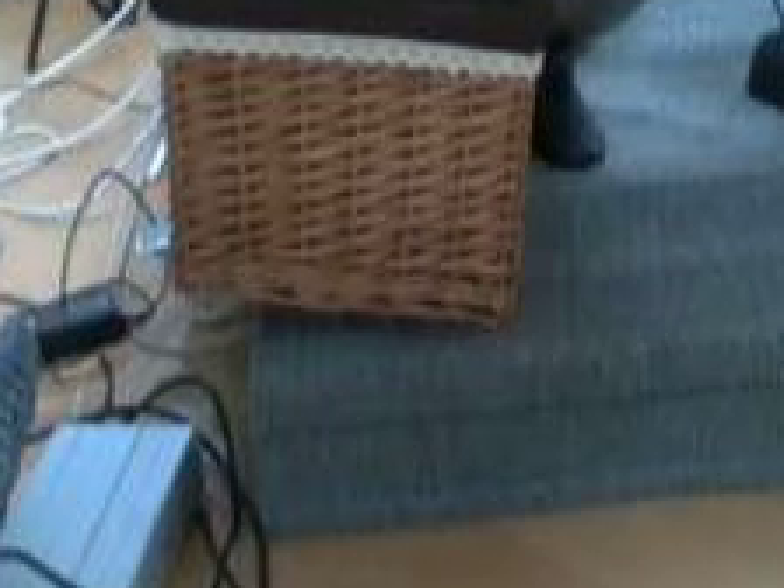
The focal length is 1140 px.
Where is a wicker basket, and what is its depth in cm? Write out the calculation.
Pixel: (348, 173)
Endpoints: (172, 159), (524, 189)
Apparent size = sqrt((524 - 172)^2 + (189 - 159)^2) = 353 px
True size: about 29.0 cm
Distance from the camera = focal length * true size / apparent size = 1140 * 29.0 / 353 = 93.7 cm
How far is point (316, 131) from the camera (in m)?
0.915
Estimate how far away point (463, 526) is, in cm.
98.1
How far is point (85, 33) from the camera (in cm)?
199.7
